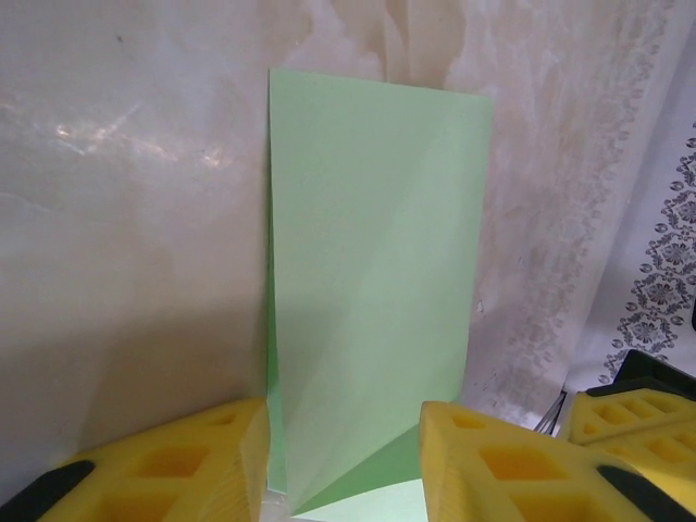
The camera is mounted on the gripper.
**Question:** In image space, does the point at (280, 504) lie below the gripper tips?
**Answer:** yes

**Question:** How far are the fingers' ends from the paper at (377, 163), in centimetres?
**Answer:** 6.0

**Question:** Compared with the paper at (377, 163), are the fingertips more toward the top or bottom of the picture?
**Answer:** bottom

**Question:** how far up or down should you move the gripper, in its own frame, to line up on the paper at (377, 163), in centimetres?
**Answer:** up by 4.8

